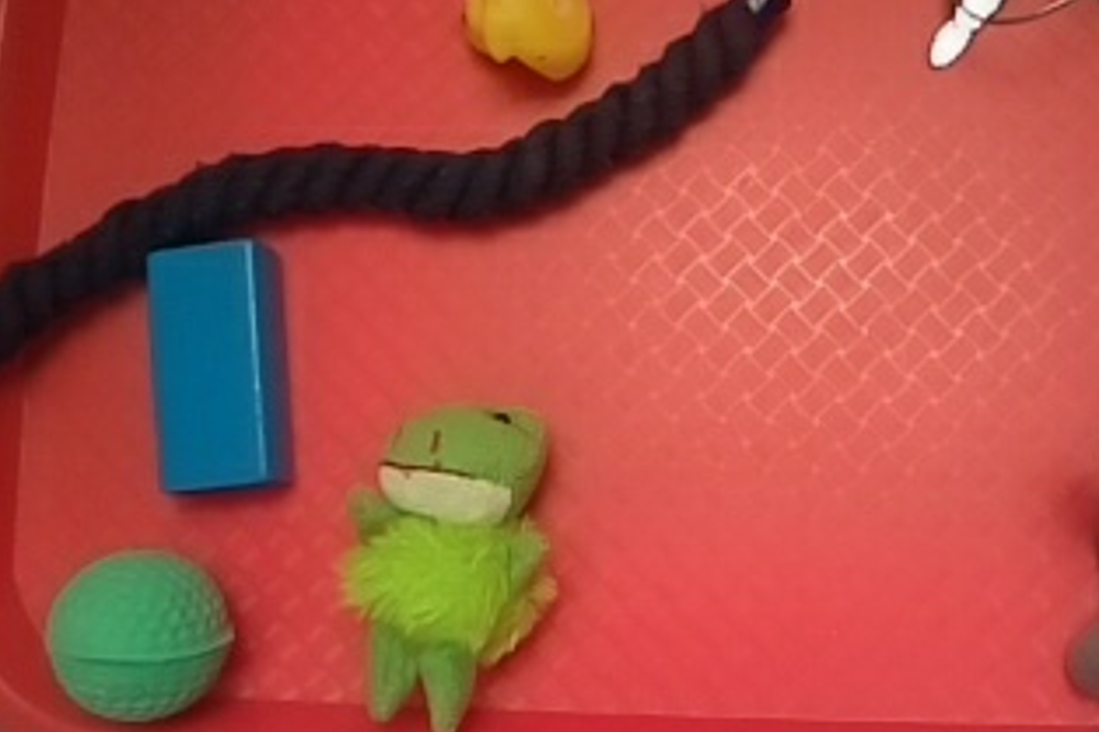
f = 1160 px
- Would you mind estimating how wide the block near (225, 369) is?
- 3.3 centimeters.
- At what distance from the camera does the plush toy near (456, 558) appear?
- 26.6 centimeters.
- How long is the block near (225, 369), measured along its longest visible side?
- 6.3 centimeters.
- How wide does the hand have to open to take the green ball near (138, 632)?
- 4.2 centimeters.
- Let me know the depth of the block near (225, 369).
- 28.4 centimeters.
